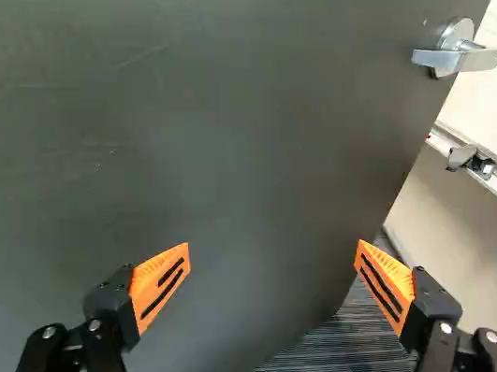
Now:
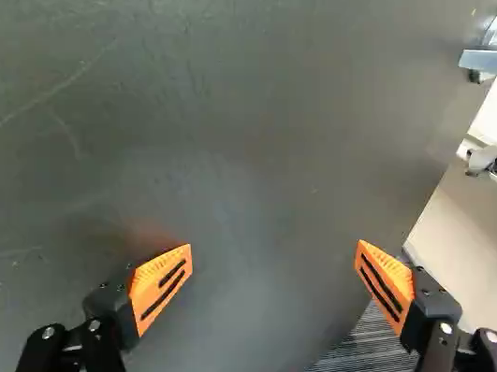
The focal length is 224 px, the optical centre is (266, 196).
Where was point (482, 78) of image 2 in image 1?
[438, 75]
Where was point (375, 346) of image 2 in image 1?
[361, 326]
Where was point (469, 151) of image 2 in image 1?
[451, 149]
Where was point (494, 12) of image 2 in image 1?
[445, 23]
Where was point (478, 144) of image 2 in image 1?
[459, 143]
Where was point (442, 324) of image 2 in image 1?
on the gripper
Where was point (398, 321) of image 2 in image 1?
on the gripper
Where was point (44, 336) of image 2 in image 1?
on the gripper
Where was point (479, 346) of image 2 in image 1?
on the gripper
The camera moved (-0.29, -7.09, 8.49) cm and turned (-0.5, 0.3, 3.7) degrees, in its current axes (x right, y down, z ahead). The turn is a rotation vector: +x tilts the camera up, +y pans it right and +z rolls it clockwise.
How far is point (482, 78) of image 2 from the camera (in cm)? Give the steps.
In image 1: (438, 75)
Lens distortion: too large to triangulate
Depth: about 25.9 cm
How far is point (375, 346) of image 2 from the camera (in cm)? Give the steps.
In image 1: (361, 326)
Lens distortion: small
With the camera's turn undone = (361, 326) rotated by (0.5, -0.3, -3.7) degrees = (367, 317)
Disparity in y = 317 - 346 = -29 px
Pixels from centre = 317 - 196 = 121 px
Depth = (focal length * move down - pixels from centre * move ahead) / disparity = (224 * (-7.09) - 121 * 8.49) / (-29) = (-1588.16 - 1027.29) / (-29) = -2615.45 / (-29) = 90.2 cm
